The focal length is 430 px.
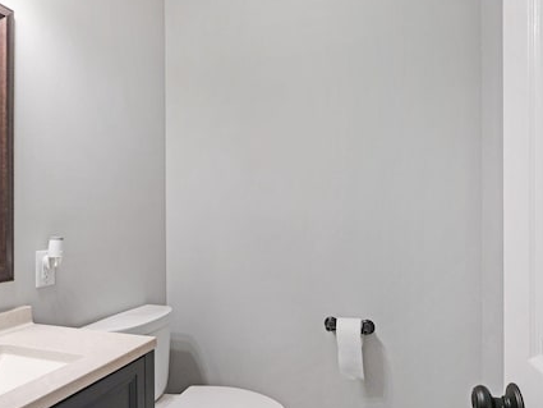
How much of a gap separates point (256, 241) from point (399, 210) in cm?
68

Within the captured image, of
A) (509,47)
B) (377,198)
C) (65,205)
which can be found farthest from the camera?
(377,198)

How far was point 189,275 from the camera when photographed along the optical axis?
2.20 m

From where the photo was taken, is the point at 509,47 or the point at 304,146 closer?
the point at 509,47

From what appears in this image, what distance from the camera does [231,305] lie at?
2.13m

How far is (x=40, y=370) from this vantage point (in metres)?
1.08

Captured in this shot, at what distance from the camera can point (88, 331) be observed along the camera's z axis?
1.29 meters

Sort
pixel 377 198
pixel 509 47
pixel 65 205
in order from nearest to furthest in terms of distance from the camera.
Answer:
pixel 509 47 < pixel 65 205 < pixel 377 198

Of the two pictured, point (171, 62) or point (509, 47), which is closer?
point (509, 47)

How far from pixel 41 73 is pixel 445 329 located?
6.15 feet

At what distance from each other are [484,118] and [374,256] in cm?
72

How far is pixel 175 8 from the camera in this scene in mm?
2279

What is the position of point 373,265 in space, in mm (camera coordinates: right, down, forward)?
(456, 277, 1933)

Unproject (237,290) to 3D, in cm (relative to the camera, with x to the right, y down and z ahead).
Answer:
(-18, 44, 213)

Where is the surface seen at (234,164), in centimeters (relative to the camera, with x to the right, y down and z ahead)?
(-19, -20, 214)

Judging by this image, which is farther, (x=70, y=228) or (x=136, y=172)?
(x=136, y=172)

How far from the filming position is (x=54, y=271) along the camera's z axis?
1.49m

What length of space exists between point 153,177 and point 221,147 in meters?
0.38

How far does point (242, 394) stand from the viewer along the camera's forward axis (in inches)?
71.1

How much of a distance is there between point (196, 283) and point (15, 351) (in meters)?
1.11

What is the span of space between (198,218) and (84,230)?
0.65 m

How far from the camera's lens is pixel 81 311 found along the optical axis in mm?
1609

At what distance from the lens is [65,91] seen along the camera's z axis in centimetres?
158
